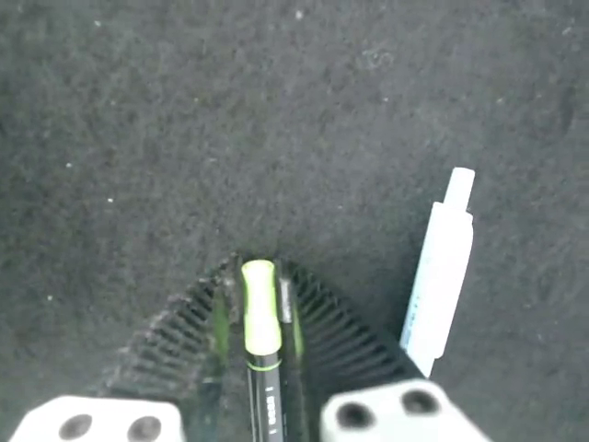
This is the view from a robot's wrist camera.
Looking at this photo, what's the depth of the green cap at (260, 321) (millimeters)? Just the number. 124
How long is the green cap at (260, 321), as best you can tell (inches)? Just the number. 1.1
